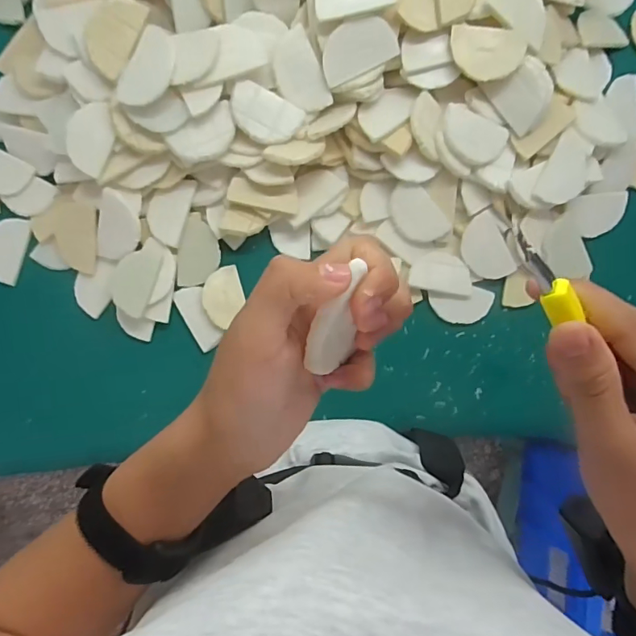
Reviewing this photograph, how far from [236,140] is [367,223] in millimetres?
148

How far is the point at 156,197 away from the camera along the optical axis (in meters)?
0.503

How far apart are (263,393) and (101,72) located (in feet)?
1.307

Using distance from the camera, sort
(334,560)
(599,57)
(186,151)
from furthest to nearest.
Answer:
1. (599,57)
2. (186,151)
3. (334,560)

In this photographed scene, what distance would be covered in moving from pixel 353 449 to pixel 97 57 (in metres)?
0.408

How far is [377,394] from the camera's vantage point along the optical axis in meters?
0.510

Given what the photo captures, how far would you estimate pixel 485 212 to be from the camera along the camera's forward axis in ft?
1.698

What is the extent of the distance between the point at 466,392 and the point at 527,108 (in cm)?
27.4

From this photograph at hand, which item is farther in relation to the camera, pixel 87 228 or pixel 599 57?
pixel 599 57

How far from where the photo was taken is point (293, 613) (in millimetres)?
159

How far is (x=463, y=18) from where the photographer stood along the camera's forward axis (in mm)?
474

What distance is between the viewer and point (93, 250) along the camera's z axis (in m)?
0.499

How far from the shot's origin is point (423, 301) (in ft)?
1.723

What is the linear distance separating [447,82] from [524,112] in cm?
7.9

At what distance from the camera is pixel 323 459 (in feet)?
1.132

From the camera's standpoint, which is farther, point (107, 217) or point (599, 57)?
point (599, 57)

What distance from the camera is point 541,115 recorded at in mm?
500

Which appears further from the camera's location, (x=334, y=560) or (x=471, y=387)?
(x=471, y=387)

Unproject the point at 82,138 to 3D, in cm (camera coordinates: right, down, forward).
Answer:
(-21.9, -16.3, 47.0)

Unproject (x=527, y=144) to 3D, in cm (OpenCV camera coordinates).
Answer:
(20.1, -16.3, 50.5)

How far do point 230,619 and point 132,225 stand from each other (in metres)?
0.414

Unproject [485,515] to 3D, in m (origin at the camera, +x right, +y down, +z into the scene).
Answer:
(0.126, 0.150, 0.358)

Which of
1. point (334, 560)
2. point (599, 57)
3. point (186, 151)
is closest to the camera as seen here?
point (334, 560)
